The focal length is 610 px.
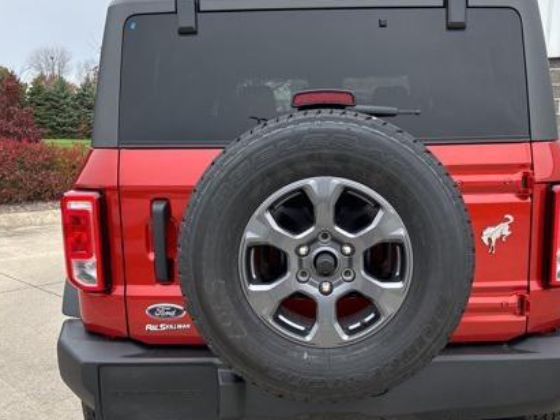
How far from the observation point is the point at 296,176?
6.18 ft

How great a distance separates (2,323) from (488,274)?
3.93 m

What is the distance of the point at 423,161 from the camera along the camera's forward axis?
6.14ft

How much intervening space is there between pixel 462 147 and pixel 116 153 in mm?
1244

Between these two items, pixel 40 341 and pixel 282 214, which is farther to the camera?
pixel 40 341

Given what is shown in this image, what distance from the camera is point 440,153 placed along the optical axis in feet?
7.07

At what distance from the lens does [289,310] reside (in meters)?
2.07

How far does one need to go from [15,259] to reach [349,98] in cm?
597

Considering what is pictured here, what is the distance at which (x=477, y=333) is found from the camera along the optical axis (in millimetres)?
2202

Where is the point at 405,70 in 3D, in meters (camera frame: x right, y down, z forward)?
(0.47, -0.52, 2.29)

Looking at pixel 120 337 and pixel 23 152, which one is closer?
pixel 120 337

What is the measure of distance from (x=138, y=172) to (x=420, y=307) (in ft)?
3.59

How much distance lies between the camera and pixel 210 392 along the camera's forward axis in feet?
7.02

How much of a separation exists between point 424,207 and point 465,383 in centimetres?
70

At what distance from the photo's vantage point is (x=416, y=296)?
1876 millimetres

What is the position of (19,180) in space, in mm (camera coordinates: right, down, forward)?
(-4153, -460, 10045)

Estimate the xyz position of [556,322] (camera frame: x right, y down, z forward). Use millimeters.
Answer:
(1049, 426, 2251)

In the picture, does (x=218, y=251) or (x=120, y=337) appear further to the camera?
(x=120, y=337)

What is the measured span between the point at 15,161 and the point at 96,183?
28.1 feet

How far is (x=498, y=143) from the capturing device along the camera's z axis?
2162mm

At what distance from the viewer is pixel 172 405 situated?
2.17 meters

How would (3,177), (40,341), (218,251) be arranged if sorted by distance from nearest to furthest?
(218,251) < (40,341) < (3,177)

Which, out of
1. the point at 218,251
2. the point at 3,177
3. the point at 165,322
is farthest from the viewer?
the point at 3,177
